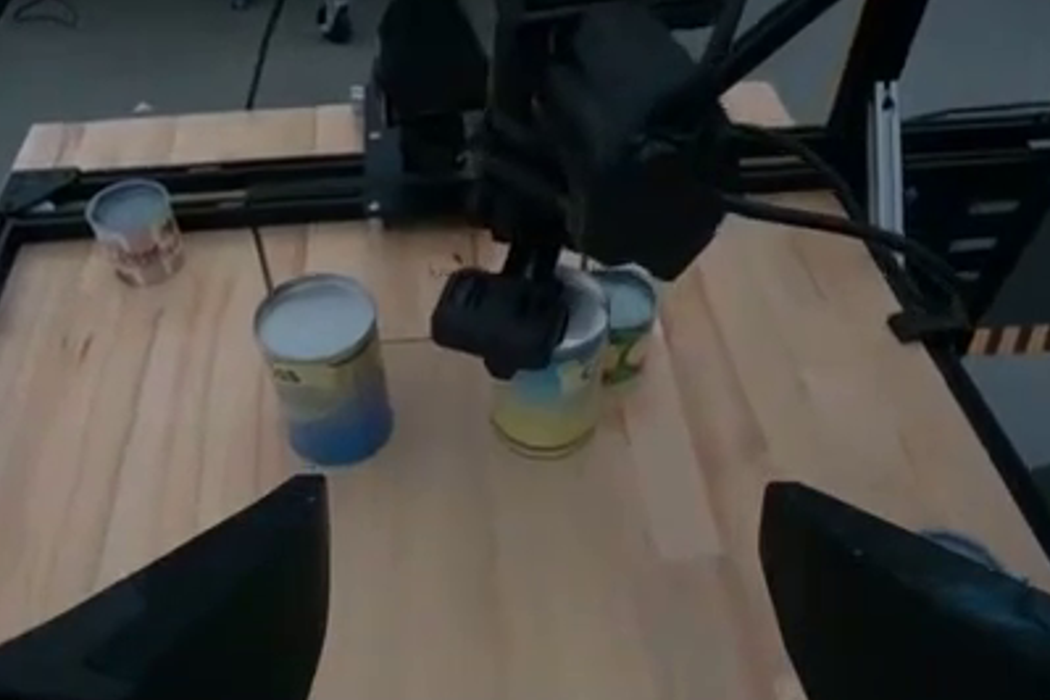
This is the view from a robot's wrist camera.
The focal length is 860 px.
Q: What gripper opening do I need for the small can near (130, 211)? Reply in plain English.
A: A gripper closing on the small can near (130, 211) needs an opening of about 0.057 m.
Q: Can u tell how long the small can near (130, 211) is
Reply in plain English.
A: The true length of the small can near (130, 211), not its pixel size, is 0.084 m.
